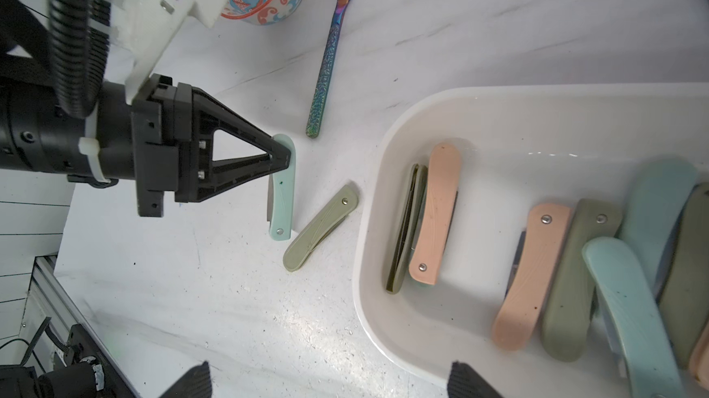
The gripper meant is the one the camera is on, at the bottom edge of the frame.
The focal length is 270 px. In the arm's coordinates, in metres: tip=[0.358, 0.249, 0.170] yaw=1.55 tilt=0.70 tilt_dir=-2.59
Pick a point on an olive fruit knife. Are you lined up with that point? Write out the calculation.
Olive fruit knife: at (322, 229)
Where the gripper would land if lowered straight down: (400, 312)
Gap right in the picture ≈ -0.073 m
Gap up in the picture ≈ 0.065 m
Picture right, in the arm's axes = (cos(yaw), sin(yaw)) = (cos(1.55), sin(1.55)) = (0.021, 1.000)
Picture up, in the arm's axes = (-sin(yaw), cos(yaw)) = (-1.000, 0.021)
Move = gap right × picture right + gap up × picture up = -0.073 × (0.021, 1.000) + 0.065 × (-1.000, 0.021) = (-0.067, -0.072) m
New position = tip + move = (0.358, 0.249) + (-0.067, -0.072) = (0.291, 0.177) m
Distance to move = √((-0.067)² + (-0.072)²) = 0.098 m
Lined up (within 0.02 m)? 0.098 ≥ 0.02, so no
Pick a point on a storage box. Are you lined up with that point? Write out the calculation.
Storage box: at (364, 256)
Where the gripper would land if lowered straight down: (400, 312)
Gap right in the picture ≈ -0.016 m
Gap up in the picture ≈ 0.041 m
Picture right, in the arm's axes = (cos(yaw), sin(yaw)) = (cos(1.55), sin(1.55)) = (0.021, 1.000)
Picture up, in the arm's axes = (-sin(yaw), cos(yaw)) = (-1.000, 0.021)
Move = gap right × picture right + gap up × picture up = -0.016 × (0.021, 1.000) + 0.041 × (-1.000, 0.021) = (-0.041, -0.015) m
New position = tip + move = (0.358, 0.249) + (-0.041, -0.015) = (0.317, 0.234) m
Distance to move = √((-0.041)² + (-0.015)²) = 0.044 m
Lined up (within 0.02 m)? 0.044 ≥ 0.02, so no
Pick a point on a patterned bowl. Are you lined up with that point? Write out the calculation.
Patterned bowl: at (261, 4)
Where the gripper would land if lowered straight down: (400, 312)
Gap right in the picture ≈ -0.114 m
Gap up in the picture ≈ 0.260 m
Picture right, in the arm's axes = (cos(yaw), sin(yaw)) = (cos(1.55), sin(1.55)) = (0.021, 1.000)
Picture up, in the arm's axes = (-sin(yaw), cos(yaw)) = (-1.000, 0.021)
Move = gap right × picture right + gap up × picture up = -0.114 × (0.021, 1.000) + 0.260 × (-1.000, 0.021) = (-0.262, -0.109) m
New position = tip + move = (0.358, 0.249) + (-0.262, -0.109) = (0.096, 0.140) m
Distance to move = √((-0.262)² + (-0.109)²) = 0.284 m
Lined up (within 0.02 m)? 0.284 ≥ 0.02, so no
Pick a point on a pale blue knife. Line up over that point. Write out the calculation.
Pale blue knife: at (636, 328)
Where the gripper would land if lowered straight down: (400, 312)
Gap right in the picture ≈ 0.136 m
Gap up in the picture ≈ 0.004 m
Picture right, in the arm's axes = (cos(yaw), sin(yaw)) = (cos(1.55), sin(1.55)) = (0.021, 1.000)
Picture up, in the arm's axes = (-sin(yaw), cos(yaw)) = (-1.000, 0.021)
Move = gap right × picture right + gap up × picture up = 0.136 × (0.021, 1.000) + 0.004 × (-1.000, 0.021) = (-0.001, 0.136) m
New position = tip + move = (0.358, 0.249) + (-0.001, 0.136) = (0.357, 0.385) m
Distance to move = √((-0.001)² + 0.136²) = 0.136 m
Already lined up (within 0.02 m)? 0.136 ≥ 0.02, so no
